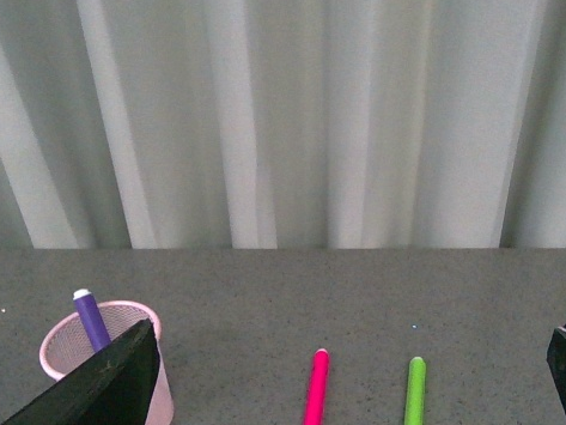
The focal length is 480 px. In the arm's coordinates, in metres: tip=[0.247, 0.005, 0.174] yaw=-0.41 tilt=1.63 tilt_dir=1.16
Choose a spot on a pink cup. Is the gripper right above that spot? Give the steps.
Pink cup: at (158, 413)
Going straight down, the gripper lands: below the picture
Offset right in the picture ≈ -0.140 m
Offset up in the picture ≈ 0.203 m
Picture right, in the arm's axes = (cos(yaw), sin(yaw)) = (cos(-0.41), sin(-0.41)) = (0.917, -0.399)
Picture up, in the arm's axes = (-sin(yaw), cos(yaw)) = (0.399, 0.917)
Move = offset right * picture right + offset up * picture up = -0.140 * (0.917, -0.399) + 0.203 * (0.399, 0.917) = (-0.047, 0.242) m
Goal = tip + move = (0.247, 0.005) + (-0.047, 0.242) = (0.200, 0.247) m
Length of the move = sqrt((-0.047)^2 + 0.242^2) = 0.247 m
Lined up (within 0.02 m)? 0.247 >= 0.02, so no
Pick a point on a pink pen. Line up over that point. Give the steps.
Pink pen: at (312, 412)
Going straight down, the gripper lands: below the picture
Offset right in the picture ≈ -0.011 m
Offset up in the picture ≈ 0.219 m
Picture right, in the arm's axes = (cos(yaw), sin(yaw)) = (cos(-0.41), sin(-0.41)) = (0.917, -0.399)
Picture up, in the arm's axes = (-sin(yaw), cos(yaw)) = (0.399, 0.917)
Move = offset right * picture right + offset up * picture up = -0.011 * (0.917, -0.399) + 0.219 * (0.399, 0.917) = (0.077, 0.205) m
Goal = tip + move = (0.247, 0.005) + (0.077, 0.205) = (0.324, 0.210) m
Length of the move = sqrt(0.077^2 + 0.205^2) = 0.219 m
Already lined up (within 0.02 m)? 0.219 >= 0.02, so no
